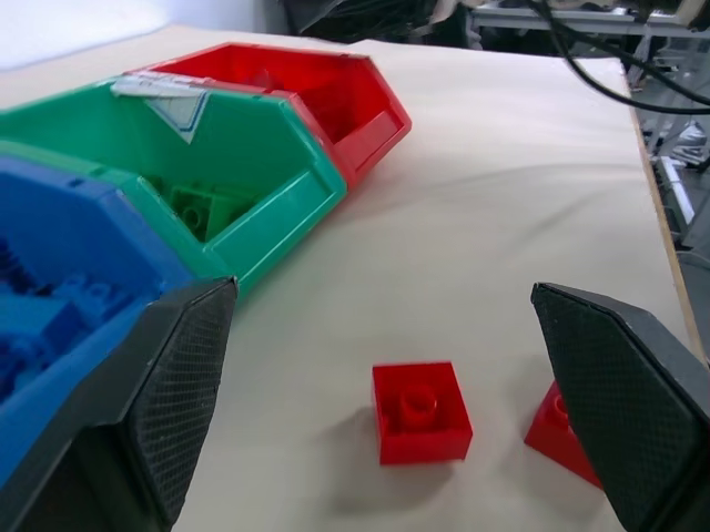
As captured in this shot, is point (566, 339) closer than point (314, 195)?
Yes

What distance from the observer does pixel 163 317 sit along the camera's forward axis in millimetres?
74

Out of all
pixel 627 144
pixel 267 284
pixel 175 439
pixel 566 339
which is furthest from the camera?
pixel 627 144

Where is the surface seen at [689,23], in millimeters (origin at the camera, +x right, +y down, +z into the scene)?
(215, -156, 276)

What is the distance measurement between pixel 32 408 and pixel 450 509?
0.138 meters

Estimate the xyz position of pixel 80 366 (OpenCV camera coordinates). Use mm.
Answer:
(-91, 33, 144)

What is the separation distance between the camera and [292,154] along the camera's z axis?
27.0 centimetres

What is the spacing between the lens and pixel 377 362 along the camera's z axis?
0.199 meters

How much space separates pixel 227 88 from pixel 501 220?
0.650 ft

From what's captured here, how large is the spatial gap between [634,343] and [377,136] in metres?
0.274

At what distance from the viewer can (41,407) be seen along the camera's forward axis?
0.133 m

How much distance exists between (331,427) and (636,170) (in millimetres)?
327

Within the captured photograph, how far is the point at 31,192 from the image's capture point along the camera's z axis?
0.181m

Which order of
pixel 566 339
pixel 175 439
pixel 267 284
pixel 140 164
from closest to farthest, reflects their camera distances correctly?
pixel 175 439 → pixel 566 339 → pixel 267 284 → pixel 140 164

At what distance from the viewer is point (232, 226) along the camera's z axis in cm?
20.6

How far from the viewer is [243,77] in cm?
39.3

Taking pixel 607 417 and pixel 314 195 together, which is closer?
pixel 607 417

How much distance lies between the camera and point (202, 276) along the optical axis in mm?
182

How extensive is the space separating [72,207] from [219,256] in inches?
2.35

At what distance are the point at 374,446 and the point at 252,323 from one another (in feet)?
0.292

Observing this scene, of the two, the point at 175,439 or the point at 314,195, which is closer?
the point at 175,439

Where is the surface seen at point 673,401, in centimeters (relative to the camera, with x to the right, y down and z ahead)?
(4.5, 1.9, 6.0)

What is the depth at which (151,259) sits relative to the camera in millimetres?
169
